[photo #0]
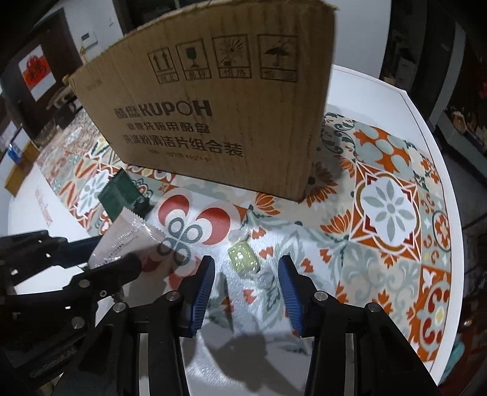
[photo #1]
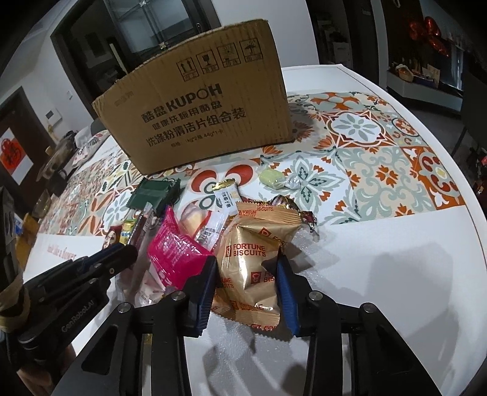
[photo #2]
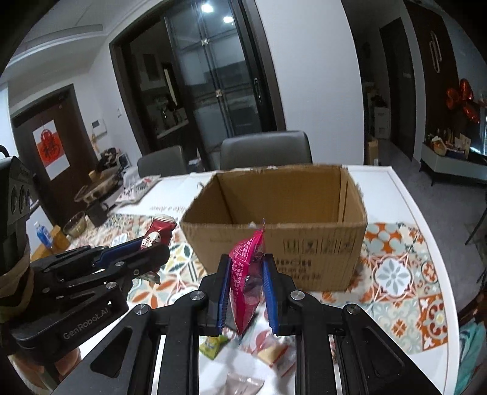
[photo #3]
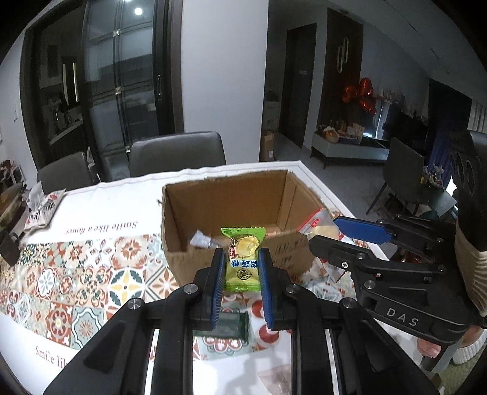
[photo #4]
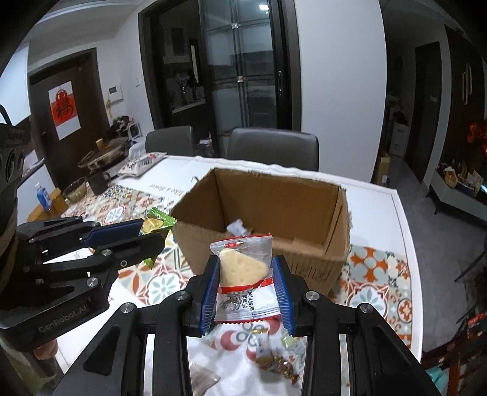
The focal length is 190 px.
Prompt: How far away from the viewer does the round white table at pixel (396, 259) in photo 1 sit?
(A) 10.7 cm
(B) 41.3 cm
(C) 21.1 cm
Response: A

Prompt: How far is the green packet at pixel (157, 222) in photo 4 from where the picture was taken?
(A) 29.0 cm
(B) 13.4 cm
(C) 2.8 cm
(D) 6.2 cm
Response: B

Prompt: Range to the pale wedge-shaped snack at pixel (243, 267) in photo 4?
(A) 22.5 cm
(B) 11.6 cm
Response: B

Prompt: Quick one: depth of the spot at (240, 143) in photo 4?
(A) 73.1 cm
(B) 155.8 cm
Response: A

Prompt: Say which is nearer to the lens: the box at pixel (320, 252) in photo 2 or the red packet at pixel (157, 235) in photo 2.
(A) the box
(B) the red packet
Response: B

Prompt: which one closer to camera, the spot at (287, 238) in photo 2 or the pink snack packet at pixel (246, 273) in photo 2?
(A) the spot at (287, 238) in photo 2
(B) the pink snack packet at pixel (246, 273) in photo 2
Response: B

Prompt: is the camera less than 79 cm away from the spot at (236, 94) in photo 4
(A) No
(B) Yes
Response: A

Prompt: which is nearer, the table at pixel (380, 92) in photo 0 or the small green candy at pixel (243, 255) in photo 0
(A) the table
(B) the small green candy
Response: B

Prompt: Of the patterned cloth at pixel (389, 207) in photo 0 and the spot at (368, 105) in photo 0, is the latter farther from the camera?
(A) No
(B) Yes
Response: B

